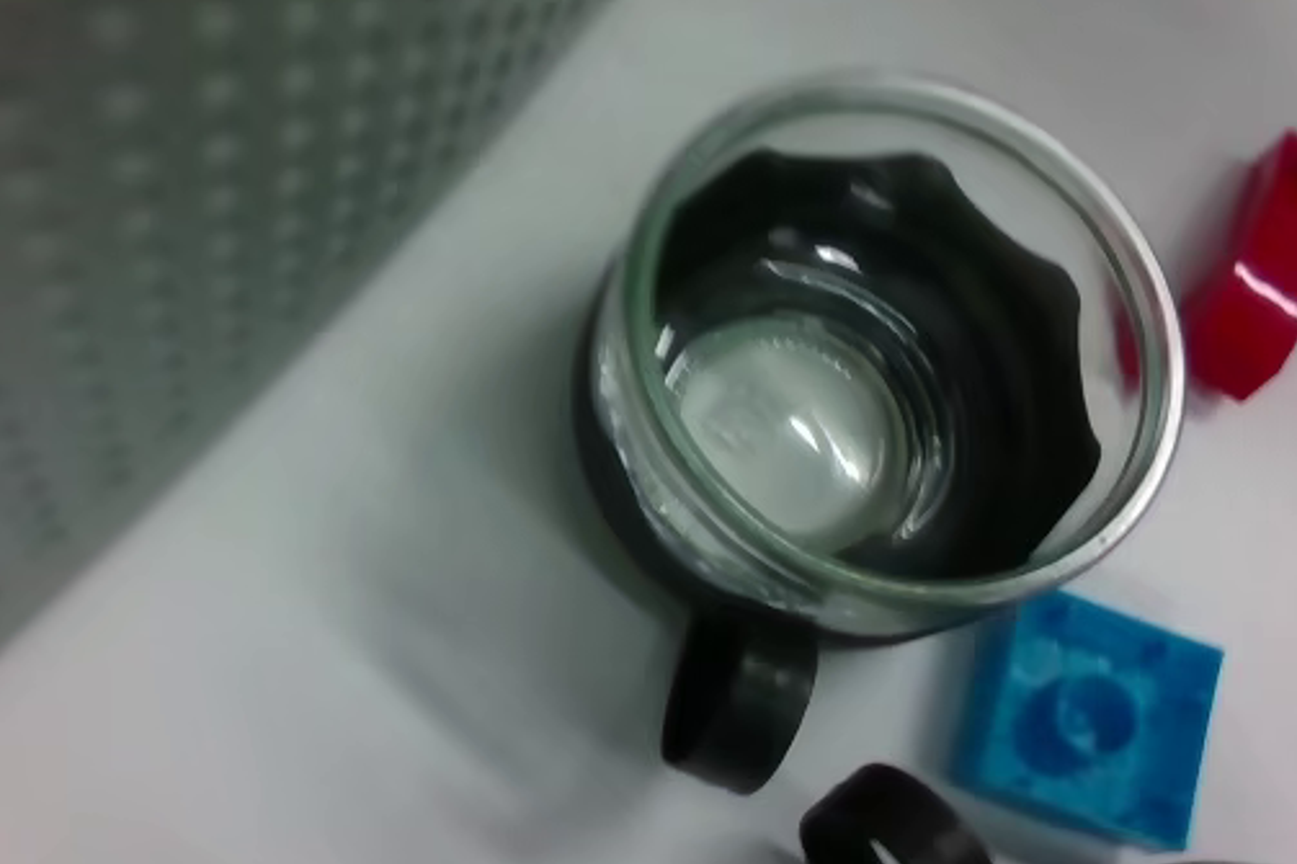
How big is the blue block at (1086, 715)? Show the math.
Real span ≈ 3.4 cm
Endpoints: (1061, 827), (1111, 608)
Apparent span = √((1111 − 1061)² + (827 − 608)²) = 225 px
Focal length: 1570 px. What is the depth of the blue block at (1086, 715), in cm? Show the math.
Distance from the camera = focal length × real span ÷ apparent span = 1570 × 3.4 ÷ 225 = 23.7 cm
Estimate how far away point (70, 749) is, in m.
0.224
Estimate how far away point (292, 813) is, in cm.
22.6
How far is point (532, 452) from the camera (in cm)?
24.7
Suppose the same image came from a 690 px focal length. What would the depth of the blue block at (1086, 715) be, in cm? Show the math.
Distance from the camera = focal length × real span ÷ apparent span = 690 × 3.4 ÷ 225 = 10.4 cm
